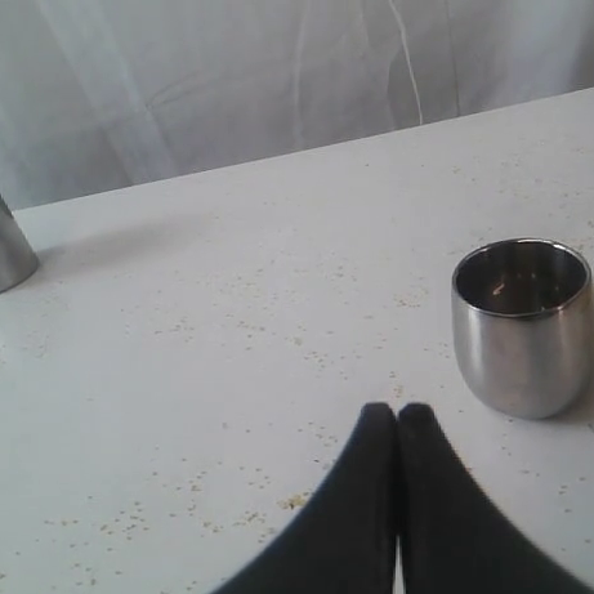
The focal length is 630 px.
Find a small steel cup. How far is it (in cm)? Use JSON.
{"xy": [525, 329], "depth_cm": 28.3}
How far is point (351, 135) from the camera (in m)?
0.782
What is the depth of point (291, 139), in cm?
77.6
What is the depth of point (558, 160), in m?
0.573
